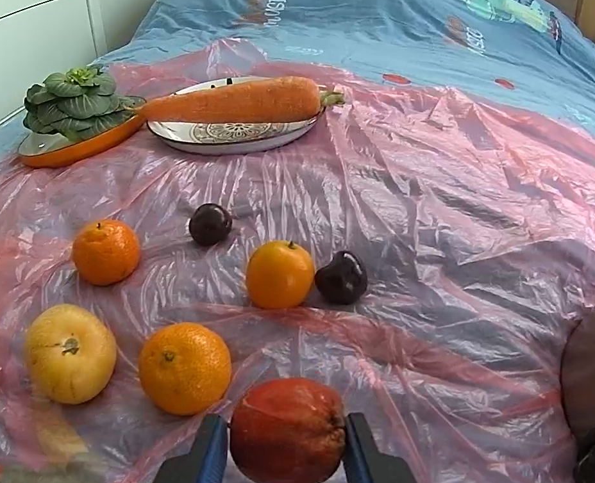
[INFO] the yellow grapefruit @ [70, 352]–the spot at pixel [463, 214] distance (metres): 0.259
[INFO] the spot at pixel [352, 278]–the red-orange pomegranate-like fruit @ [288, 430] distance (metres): 0.125
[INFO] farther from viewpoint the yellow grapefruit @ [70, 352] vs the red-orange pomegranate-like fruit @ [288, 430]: yellow grapefruit
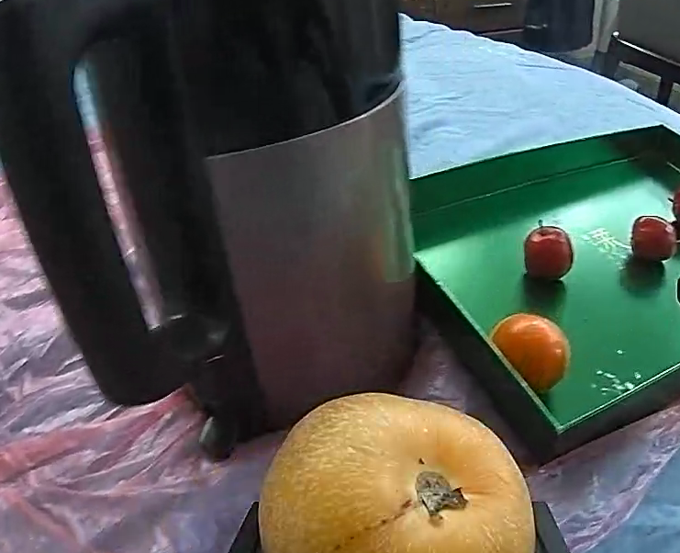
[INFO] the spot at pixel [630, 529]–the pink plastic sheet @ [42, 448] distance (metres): 0.304
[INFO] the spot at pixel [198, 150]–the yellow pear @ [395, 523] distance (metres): 0.143
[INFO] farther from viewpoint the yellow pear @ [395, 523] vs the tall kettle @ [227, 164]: tall kettle
